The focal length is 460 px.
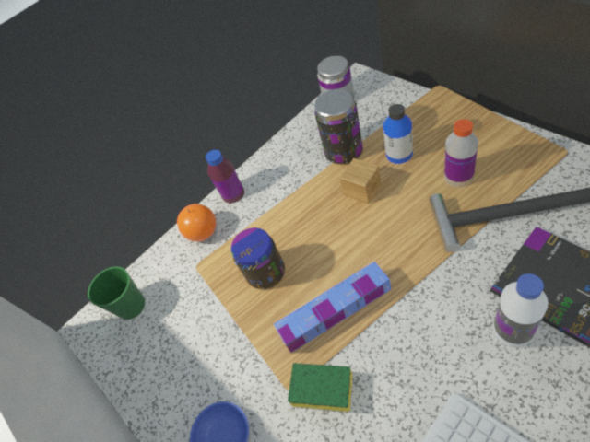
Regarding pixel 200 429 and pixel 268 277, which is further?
pixel 268 277

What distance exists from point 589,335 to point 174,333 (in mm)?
653

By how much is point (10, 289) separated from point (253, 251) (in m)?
2.011

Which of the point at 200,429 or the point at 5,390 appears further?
the point at 200,429

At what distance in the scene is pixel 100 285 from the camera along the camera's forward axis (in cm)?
83.9

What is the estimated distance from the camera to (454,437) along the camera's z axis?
0.614m

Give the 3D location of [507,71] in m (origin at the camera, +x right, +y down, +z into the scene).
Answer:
(0.463, -0.327, 1.008)

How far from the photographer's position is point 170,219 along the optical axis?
2.289m

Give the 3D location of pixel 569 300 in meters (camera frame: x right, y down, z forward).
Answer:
(0.409, 0.119, 0.690)

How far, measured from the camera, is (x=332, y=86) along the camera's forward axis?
101.6 cm

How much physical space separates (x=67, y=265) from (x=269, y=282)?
5.929 feet

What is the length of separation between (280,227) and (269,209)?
5.7 centimetres

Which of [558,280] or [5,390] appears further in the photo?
[558,280]

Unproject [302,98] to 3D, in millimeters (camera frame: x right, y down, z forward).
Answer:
(44, -694, 2608)

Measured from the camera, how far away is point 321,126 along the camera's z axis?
890mm

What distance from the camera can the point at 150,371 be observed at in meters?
0.787

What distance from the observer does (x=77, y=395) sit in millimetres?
681

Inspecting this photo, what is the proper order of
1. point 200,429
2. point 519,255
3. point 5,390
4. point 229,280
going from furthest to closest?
1. point 229,280
2. point 519,255
3. point 200,429
4. point 5,390

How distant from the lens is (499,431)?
1.990 ft

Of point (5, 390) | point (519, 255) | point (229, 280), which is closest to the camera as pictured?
point (5, 390)

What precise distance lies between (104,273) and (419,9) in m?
0.881

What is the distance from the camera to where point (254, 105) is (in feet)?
8.744

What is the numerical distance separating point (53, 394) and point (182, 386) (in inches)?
8.24
